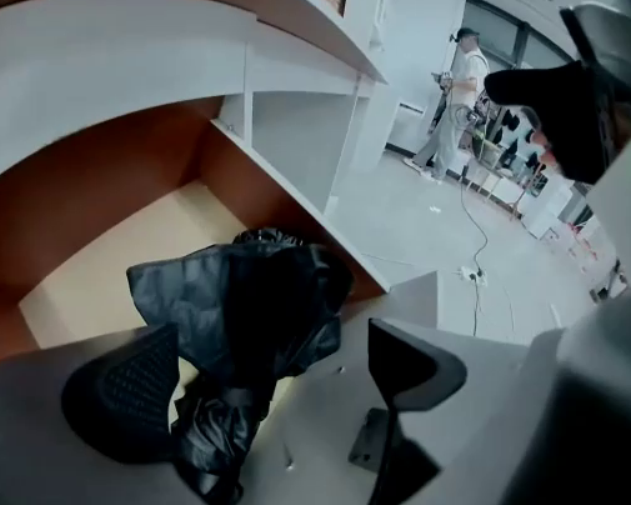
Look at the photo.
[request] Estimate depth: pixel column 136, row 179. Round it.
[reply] Maybe 5 inches.
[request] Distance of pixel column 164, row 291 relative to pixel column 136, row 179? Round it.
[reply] About 6 inches.
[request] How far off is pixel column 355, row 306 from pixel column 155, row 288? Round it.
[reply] I'd say 8 inches.
